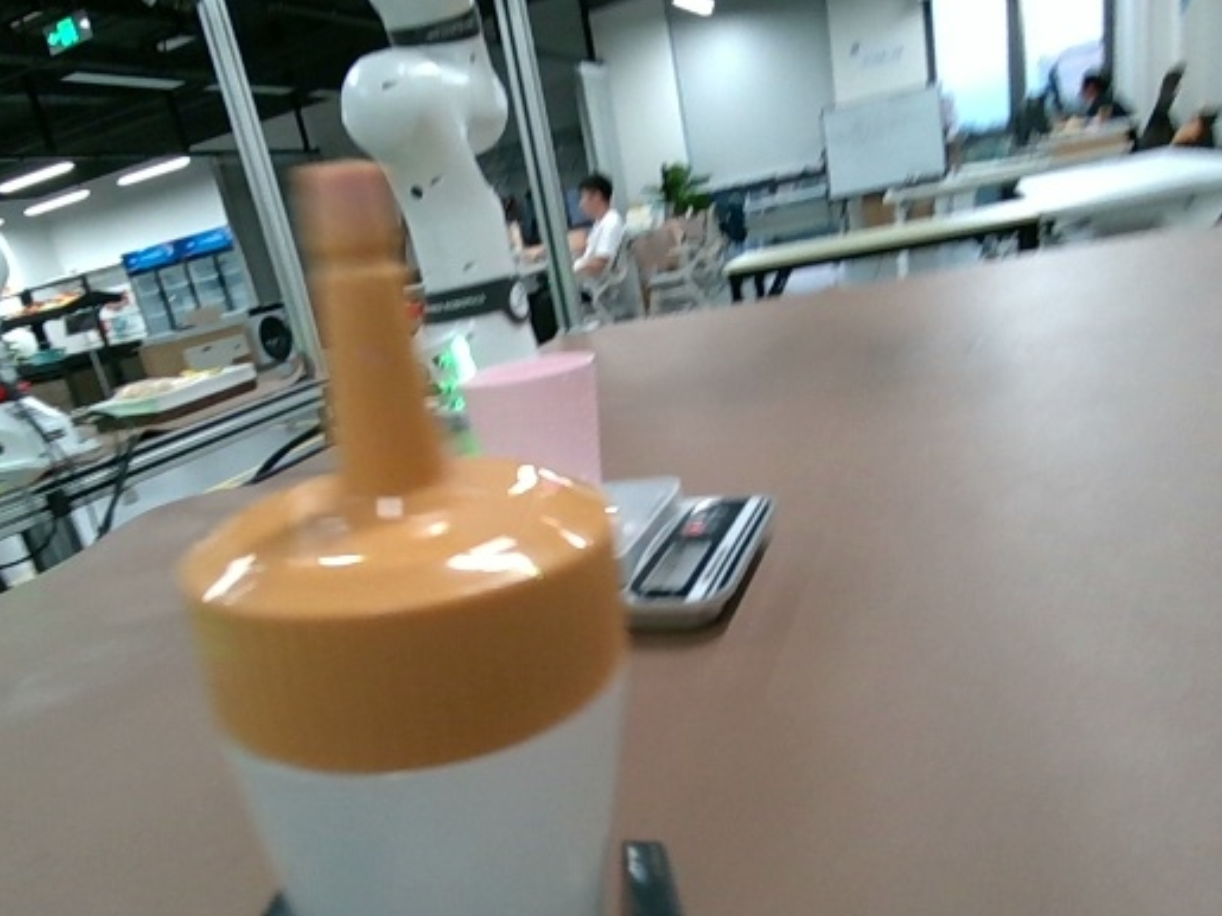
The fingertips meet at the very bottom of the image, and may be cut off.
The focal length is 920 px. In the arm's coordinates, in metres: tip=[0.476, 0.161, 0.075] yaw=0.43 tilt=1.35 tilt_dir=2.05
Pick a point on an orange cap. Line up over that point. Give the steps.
Orange cap: at (411, 611)
Spot straight below the gripper: below the picture
Gap right in the picture ≈ 0.014 m
Gap up in the picture ≈ -0.051 m, ignoring height (the point only appears above the landing spot because of the viewpoint)
Picture right, in the arm's axes = (cos(yaw), sin(yaw)) = (cos(0.43), sin(0.43)) = (0.909, 0.417)
Picture up, in the arm's axes = (-sin(yaw), cos(yaw)) = (-0.417, 0.909)
Move = gap right × picture right + gap up × picture up = 0.014 × (0.909, 0.417) + (-0.051) × (-0.417, 0.909) = (0.034, -0.041) m
Target = tip + move = (0.476, 0.161) + (0.034, -0.041) = (0.510, 0.120) m
Length of the move = √(0.034² + (-0.041)²) = 0.053 m
Lined up already (within 0.02 m)? 0.053 ≥ 0.02, so no
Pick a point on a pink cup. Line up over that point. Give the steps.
Pink cup: at (532, 409)
Spot straight below the gripper: below the picture
Gap right in the picture ≈ 0.008 m
Gap up in the picture ≈ 0.333 m
Picture right, in the arm's axes = (cos(yaw), sin(yaw)) = (cos(0.43), sin(0.43)) = (0.909, 0.417)
Picture up, in the arm's axes = (-sin(yaw), cos(yaw)) = (-0.417, 0.909)
Move = gap right × picture right + gap up × picture up = 0.008 × (0.909, 0.417) + 0.333 × (-0.417, 0.909) = (-0.132, 0.306) m
Target = tip + move = (0.476, 0.161) + (-0.132, 0.306) = (0.344, 0.467) m
Length of the move = √((-0.132)² + 0.306²) = 0.333 m
Lined up already (within 0.02 m)? 0.333 ≥ 0.02, so no
